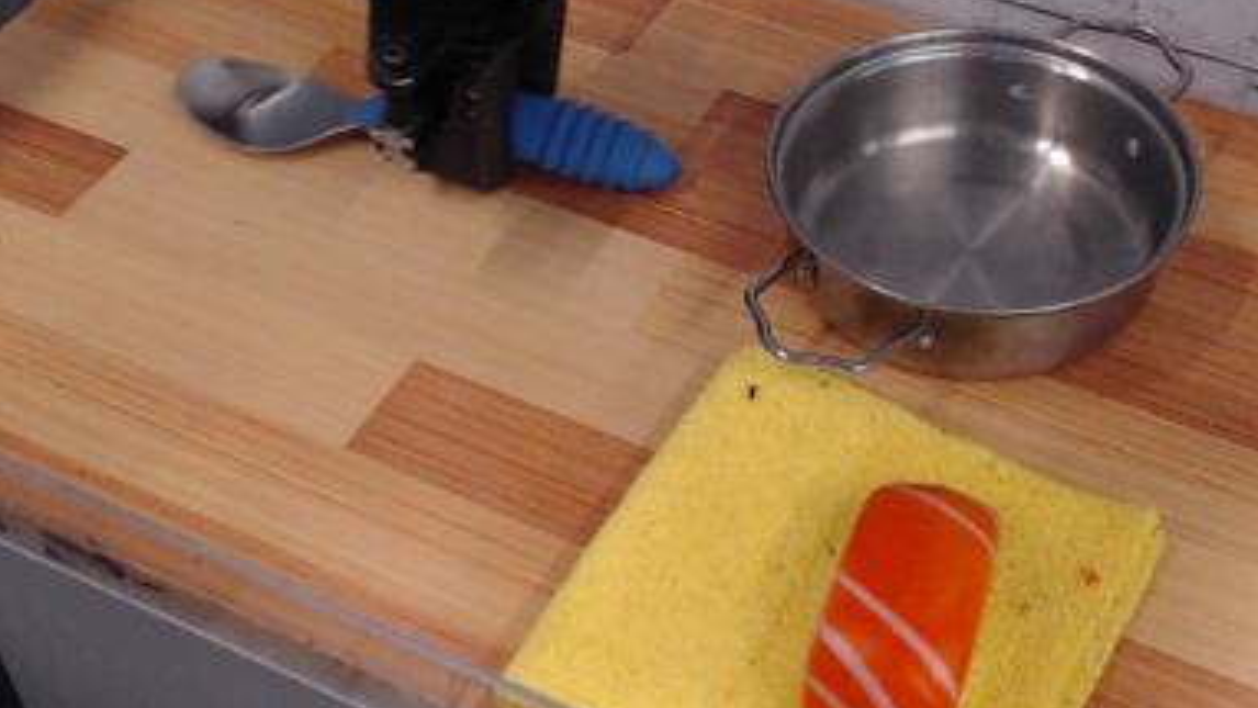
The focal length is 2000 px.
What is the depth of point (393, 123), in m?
0.46
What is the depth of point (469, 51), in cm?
46.7
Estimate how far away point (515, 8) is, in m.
0.51
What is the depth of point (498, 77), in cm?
47.3
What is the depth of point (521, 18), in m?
0.51
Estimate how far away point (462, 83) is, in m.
0.47
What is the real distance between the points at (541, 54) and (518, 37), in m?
0.007
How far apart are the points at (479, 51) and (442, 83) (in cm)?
1.2
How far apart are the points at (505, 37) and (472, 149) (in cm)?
3.6
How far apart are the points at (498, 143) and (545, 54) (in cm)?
3.8
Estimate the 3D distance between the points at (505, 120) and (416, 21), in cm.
4.5
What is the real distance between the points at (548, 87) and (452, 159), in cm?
3.7
